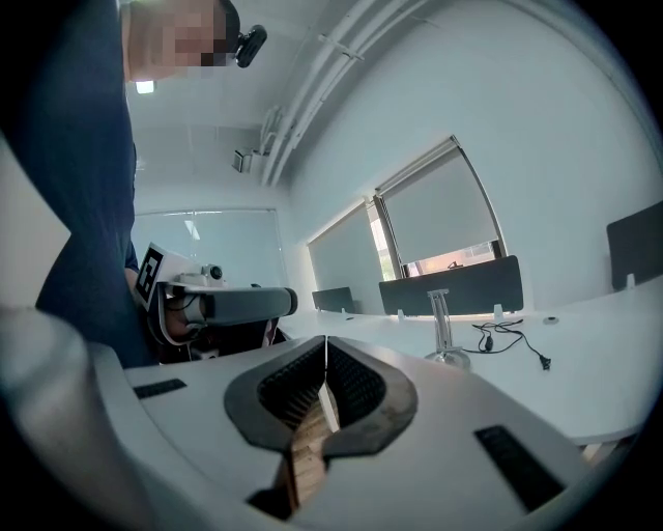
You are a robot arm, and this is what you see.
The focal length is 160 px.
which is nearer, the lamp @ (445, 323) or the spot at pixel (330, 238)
the lamp @ (445, 323)
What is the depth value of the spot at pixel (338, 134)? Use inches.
54.1 inches
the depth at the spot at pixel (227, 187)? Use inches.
79.9 inches
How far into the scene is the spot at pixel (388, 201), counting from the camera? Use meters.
1.227 meters
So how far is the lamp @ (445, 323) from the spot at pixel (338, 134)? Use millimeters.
1830 millimeters
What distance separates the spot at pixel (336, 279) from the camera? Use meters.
1.926 meters
